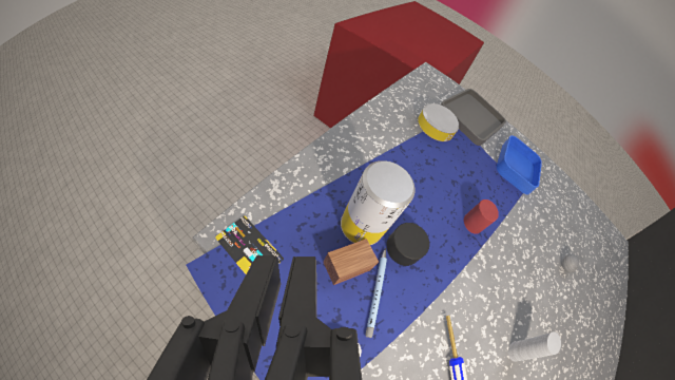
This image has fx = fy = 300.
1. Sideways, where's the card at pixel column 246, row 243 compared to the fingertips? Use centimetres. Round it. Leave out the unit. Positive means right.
-10
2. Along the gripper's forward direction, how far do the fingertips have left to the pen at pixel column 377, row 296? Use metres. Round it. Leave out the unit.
0.20
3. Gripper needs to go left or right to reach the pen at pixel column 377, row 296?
right
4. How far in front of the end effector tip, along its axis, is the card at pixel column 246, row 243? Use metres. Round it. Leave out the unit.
0.24
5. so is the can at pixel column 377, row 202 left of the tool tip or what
No
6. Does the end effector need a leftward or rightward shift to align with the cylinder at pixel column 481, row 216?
right
